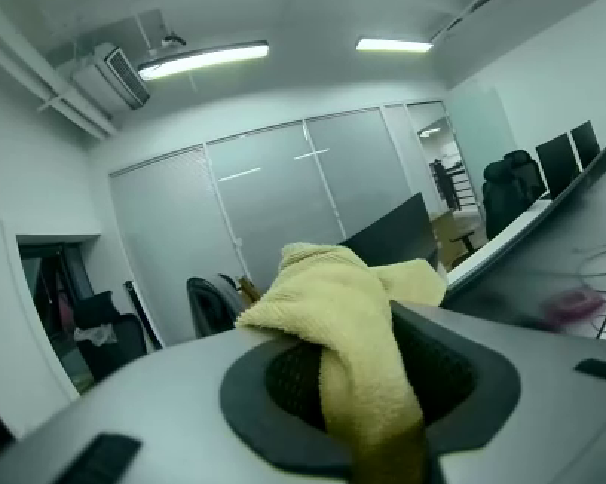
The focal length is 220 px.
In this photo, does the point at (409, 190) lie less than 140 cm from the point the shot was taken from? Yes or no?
no
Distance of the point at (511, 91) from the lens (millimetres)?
Around 1821 mm.
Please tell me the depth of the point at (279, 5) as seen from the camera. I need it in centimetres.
It's about 171.4 cm away.
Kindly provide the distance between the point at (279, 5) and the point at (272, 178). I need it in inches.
Approximately 81.2 in.
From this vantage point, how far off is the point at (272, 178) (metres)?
Maybe 2.496 m.
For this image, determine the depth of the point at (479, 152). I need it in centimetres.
269.7 cm from the camera.
